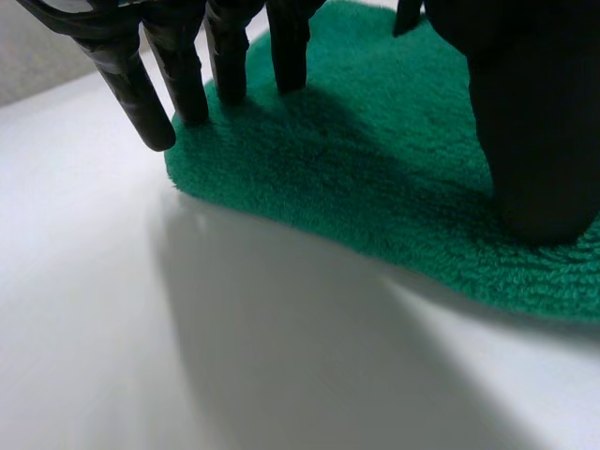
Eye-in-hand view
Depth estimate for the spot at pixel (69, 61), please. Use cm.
57.2
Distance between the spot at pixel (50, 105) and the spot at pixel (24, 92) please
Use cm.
13.2
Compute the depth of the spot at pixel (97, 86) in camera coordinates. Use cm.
50.1
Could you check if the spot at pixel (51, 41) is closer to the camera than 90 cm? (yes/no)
Yes.
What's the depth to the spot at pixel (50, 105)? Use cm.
48.8
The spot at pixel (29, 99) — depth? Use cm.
54.4
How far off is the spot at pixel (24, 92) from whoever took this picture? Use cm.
56.8
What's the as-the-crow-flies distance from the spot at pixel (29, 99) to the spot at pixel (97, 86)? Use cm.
13.2
